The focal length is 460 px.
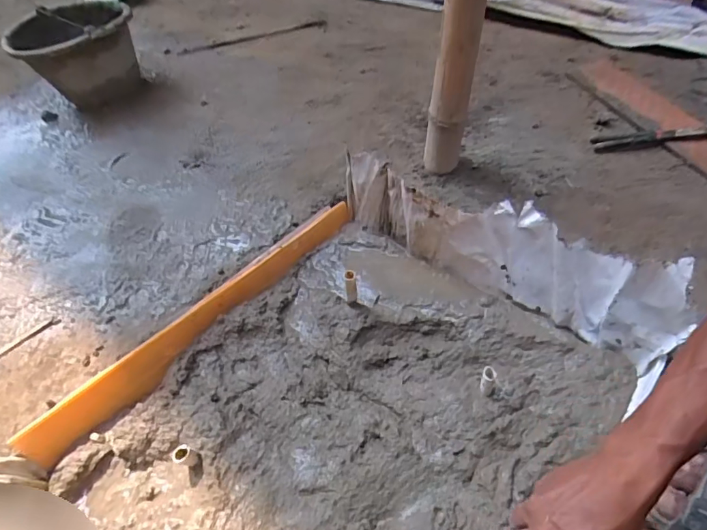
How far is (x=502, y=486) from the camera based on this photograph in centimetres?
49.6

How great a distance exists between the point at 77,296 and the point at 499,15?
3.856 ft

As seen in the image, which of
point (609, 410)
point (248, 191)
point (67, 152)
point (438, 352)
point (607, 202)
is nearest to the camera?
point (609, 410)

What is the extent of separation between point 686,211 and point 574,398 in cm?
41.1

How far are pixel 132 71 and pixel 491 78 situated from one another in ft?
2.711

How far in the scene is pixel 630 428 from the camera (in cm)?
34.9

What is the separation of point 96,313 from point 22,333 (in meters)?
0.099

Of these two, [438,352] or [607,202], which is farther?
[607,202]

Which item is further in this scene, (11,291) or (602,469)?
(11,291)

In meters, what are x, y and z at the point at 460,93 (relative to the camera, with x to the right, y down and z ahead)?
(0.171, -0.271, 0.703)

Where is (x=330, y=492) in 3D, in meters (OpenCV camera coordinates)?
(-0.024, 0.266, 0.546)

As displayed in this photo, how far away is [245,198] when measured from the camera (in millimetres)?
854

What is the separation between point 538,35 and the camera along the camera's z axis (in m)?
1.126

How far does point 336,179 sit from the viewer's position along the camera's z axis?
0.855 meters

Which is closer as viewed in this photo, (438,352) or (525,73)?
(438,352)

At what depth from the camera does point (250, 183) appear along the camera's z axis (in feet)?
2.887

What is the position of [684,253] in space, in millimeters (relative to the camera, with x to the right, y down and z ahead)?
(520, -18, 659)

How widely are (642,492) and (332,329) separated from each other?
0.441 meters

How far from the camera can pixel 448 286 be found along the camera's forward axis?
0.705 m

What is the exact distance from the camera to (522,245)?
605 millimetres

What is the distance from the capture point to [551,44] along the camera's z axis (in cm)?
110.3

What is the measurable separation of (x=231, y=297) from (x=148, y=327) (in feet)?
0.386

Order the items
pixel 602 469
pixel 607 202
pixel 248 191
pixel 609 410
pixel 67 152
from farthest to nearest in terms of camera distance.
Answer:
pixel 67 152 → pixel 248 191 → pixel 607 202 → pixel 609 410 → pixel 602 469
